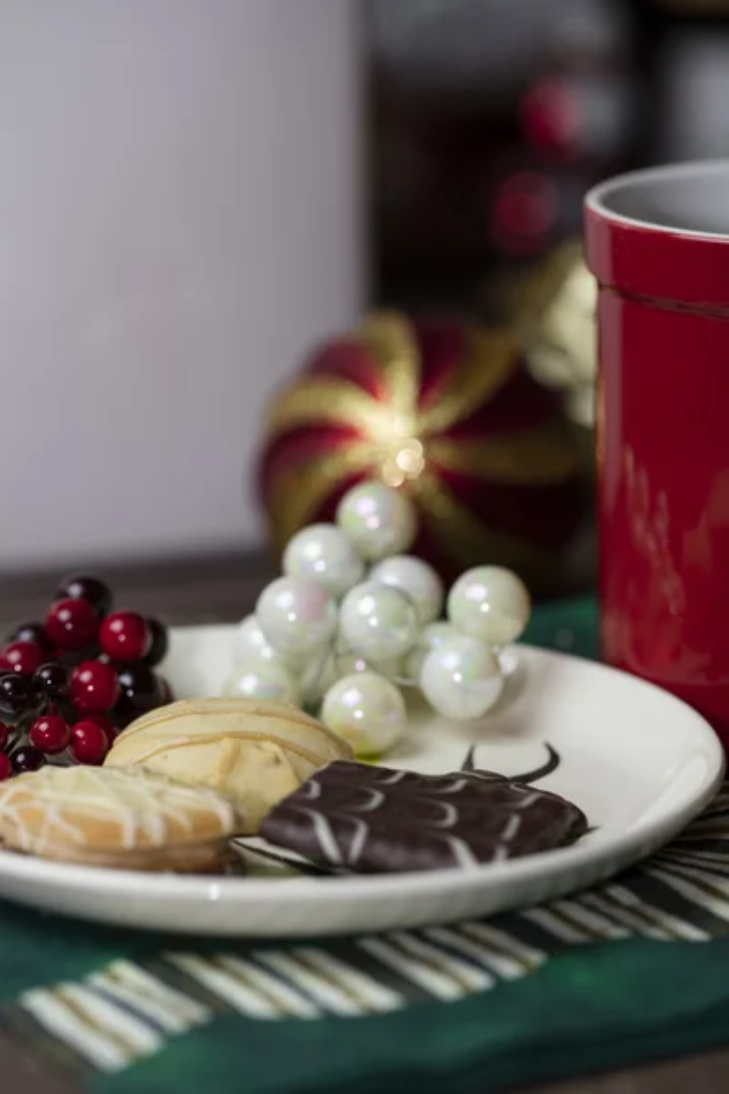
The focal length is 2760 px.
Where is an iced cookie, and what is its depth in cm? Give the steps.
Location: (232, 748)
Edges: (115, 741), (350, 757)
Span in the image = √((350 - 115)² + (757 - 741)²) = 236 px
True span ≈ 4.7 cm
Distance = focal length × true span / span in the image = 2760 × 4.7 / 236 = 55.0 cm
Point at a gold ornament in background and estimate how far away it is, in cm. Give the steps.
Location: (431, 443)
Edges: (274, 396), (580, 491)
Span in the image = √((580 - 274)² + (491 - 396)²) = 320 px
True span ≈ 8.8 cm
Distance = focal length × true span / span in the image = 2760 × 8.8 / 320 = 75.9 cm
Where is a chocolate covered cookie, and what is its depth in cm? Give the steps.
Location: (418, 819)
Edges: (265, 819), (585, 819)
Span in the image = 585 - 265 = 320 px
True span ≈ 6.1 cm
Distance = focal length × true span / span in the image = 2760 × 6.1 / 320 = 52.6 cm
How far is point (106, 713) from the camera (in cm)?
60.8
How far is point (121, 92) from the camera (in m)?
0.81
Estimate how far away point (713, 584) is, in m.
0.60
